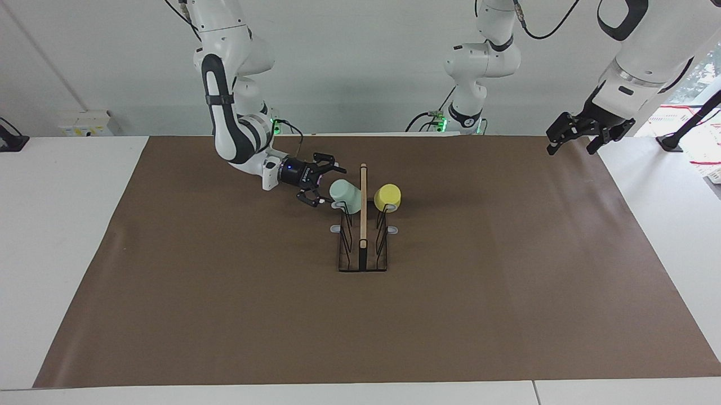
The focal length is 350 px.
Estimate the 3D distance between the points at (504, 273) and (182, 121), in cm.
182.8
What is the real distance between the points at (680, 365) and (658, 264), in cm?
27.8
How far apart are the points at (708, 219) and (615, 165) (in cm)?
29.7
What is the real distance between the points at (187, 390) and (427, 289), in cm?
61.3
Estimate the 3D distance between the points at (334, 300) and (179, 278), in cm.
42.1
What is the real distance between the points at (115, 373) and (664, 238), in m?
1.510
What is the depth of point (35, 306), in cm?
87.2
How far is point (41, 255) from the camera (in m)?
0.948
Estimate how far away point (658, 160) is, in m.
1.219
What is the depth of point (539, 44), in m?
1.667
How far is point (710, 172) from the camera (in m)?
2.122
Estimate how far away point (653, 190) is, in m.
1.136
